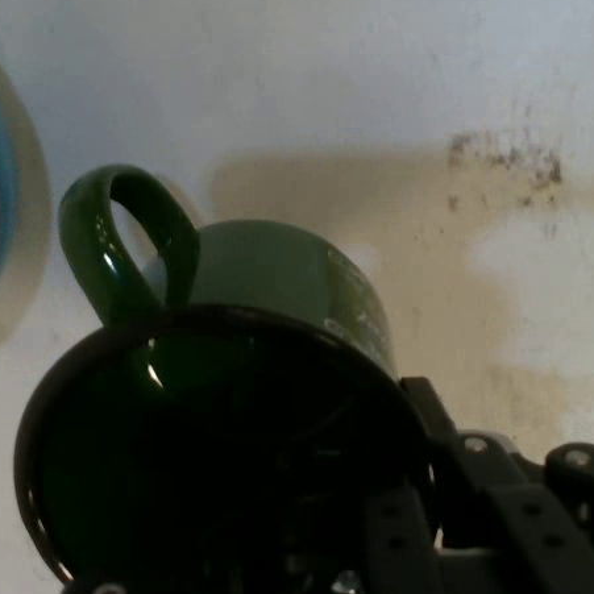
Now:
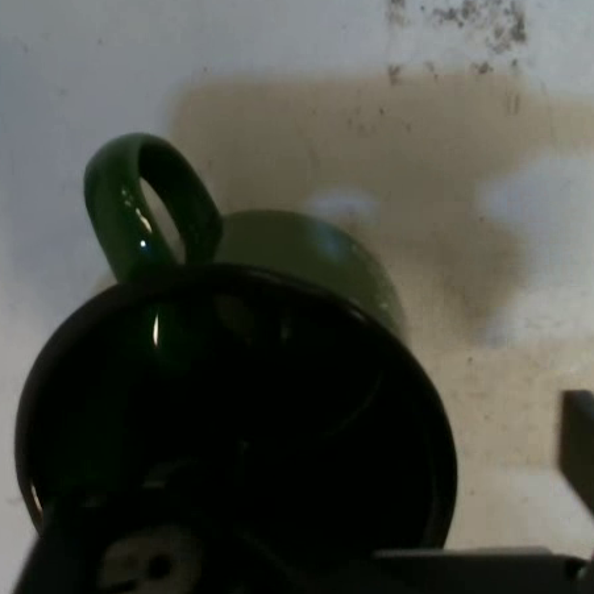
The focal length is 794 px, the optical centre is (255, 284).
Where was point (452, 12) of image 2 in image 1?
[501, 158]
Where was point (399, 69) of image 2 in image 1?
[457, 199]
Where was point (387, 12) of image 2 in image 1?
[449, 156]
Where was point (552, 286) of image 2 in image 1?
[582, 379]
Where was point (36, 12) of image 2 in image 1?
[168, 145]
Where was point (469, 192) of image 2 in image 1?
[513, 299]
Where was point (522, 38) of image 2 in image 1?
[558, 180]
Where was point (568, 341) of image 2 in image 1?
out of view
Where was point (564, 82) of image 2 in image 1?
[592, 215]
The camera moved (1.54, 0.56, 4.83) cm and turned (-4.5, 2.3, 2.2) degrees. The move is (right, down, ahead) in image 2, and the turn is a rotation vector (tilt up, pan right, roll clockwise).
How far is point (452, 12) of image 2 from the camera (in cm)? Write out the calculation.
In image 1: (501, 158)
Lens distortion: small
Corrected for the turn = (501, 158) rotated by (4.5, -2.3, -2.2) degrees = (464, 86)
Disparity in y = 86 − 12 = 74 px
Pixels from centre = 86 − 284 = -198 px
Depth = (focal length × move down − pixels from centre × move ahead) ÷ disparity = (794 × 0.56 − (-198) × 4.83) ÷ 74 = (444.64 − (-956.34)) ÷ 74 = 1400.98 ÷ 74 = 18.9 cm
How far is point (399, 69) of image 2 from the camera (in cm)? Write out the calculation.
In image 1: (457, 199)
Lens distortion: small
Corrected for the turn = (457, 199) rotated by (4.5, -2.3, -2.2) degrees = (421, 129)
Disparity in y = 129 − 69 = 60 px
Pixels from centre = 129 − 284 = -155 px
Depth = (focal length × move down − pixels from centre × move ahead) ÷ disparity = (794 × 0.56 − (-155) × 4.83) ÷ 60 = (444.64 − (-748.65)) ÷ 60 = 1193.29 ÷ 60 = 19.9 cm
